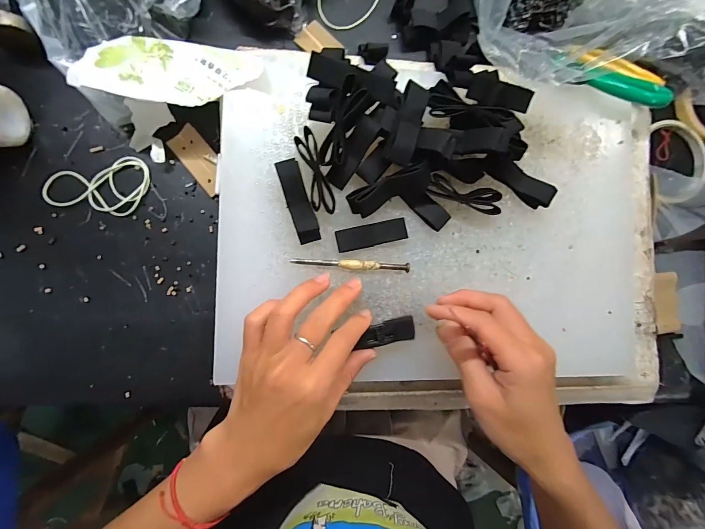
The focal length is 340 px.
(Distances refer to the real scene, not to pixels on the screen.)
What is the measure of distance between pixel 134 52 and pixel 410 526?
41.3 cm

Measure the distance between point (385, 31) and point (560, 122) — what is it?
0.19 m

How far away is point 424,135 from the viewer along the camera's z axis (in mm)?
252

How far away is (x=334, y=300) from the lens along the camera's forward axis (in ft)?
0.79

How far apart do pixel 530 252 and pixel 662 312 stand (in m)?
0.18

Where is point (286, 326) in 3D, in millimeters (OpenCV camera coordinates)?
(-43, 41, 223)

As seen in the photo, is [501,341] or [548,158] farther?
[548,158]

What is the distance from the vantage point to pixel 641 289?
32.5 cm

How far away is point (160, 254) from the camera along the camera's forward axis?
0.979 ft

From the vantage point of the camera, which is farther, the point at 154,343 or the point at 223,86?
the point at 154,343

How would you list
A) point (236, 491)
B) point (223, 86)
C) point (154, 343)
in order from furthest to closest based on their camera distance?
point (154, 343)
point (223, 86)
point (236, 491)

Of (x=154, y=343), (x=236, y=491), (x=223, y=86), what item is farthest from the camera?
(x=154, y=343)

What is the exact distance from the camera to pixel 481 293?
253mm

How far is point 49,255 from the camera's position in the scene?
288 millimetres

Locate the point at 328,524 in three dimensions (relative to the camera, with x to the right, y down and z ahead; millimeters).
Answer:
(-17, 184, 240)

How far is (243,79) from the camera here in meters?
0.27

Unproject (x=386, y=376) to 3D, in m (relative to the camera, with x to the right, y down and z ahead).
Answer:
(0.029, 0.097, 0.294)

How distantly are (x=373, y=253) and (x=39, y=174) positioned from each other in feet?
0.95

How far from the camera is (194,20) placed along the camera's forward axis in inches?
12.20

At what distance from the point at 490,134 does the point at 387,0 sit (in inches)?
7.87

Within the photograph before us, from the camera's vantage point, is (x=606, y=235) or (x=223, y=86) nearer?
(x=223, y=86)

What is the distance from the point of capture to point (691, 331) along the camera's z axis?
355mm

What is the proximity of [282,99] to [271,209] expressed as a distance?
3.51 inches
